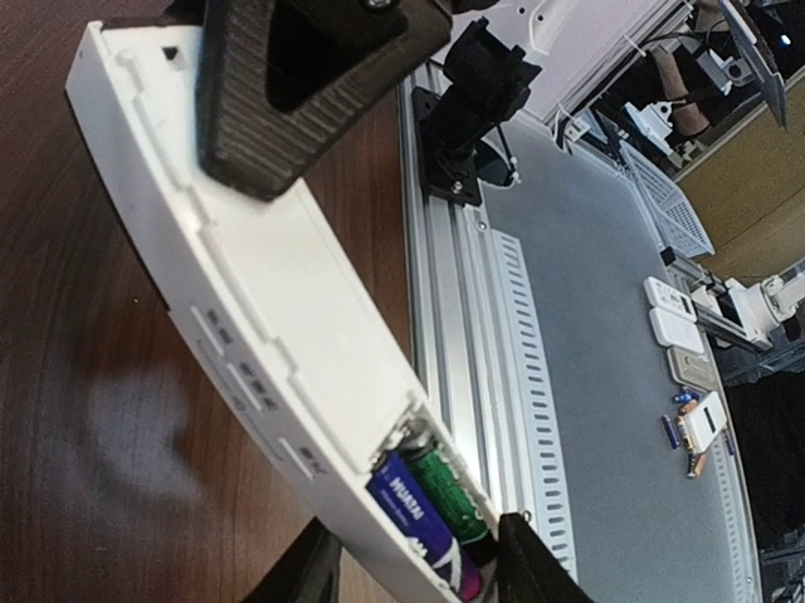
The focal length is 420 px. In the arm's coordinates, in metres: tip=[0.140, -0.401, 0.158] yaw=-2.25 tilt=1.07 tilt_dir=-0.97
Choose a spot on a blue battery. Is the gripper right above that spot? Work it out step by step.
Blue battery: pixel (393, 486)
Spot straight below the gripper: (418, 533)
Offset right in the image ≈ -0.018 m
Offset up in the image ≈ 0.008 m
Image right, in the arm's axes = (cos(yaw), sin(yaw)) = (cos(-2.25), sin(-2.25)) = (-0.628, -0.778)
Image up, in the arm's axes = (-sin(yaw), cos(yaw)) = (0.778, -0.628)
Move = offset right × image right + offset up × image up = -0.018 × (-0.628, -0.778) + 0.008 × (0.778, -0.628) = (0.018, 0.009) m
Target = tip + move = (0.140, -0.401) + (0.018, 0.009) = (0.158, -0.392) m
Distance to move = √(0.018² + 0.009²) = 0.02012 m
Lined up (within 0.02 m)? 0.02012 ≥ 0.02, so no
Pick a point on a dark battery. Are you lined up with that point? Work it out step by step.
Dark battery: pixel (432, 470)
Spot straight below the gripper: (418, 533)
Offset right in the image ≈ -0.006 m, after correcting for the viewing angle (in raw pixels, the point is right of the landing spot)
Offset up in the image ≈ 0.013 m
Image right, in the arm's axes = (cos(yaw), sin(yaw)) = (cos(-2.25), sin(-2.25)) = (-0.628, -0.778)
Image up, in the arm's axes = (-sin(yaw), cos(yaw)) = (0.778, -0.628)
Move = offset right × image right + offset up × image up = -0.006 × (-0.628, -0.778) + 0.013 × (0.778, -0.628) = (0.014, -0.003) m
Target = tip + move = (0.140, -0.401) + (0.014, -0.003) = (0.154, -0.404) m
Distance to move = √(0.014² + (-0.003)²) = 0.014 m
Lined up (within 0.02 m)? 0.014 < 0.02, so yes
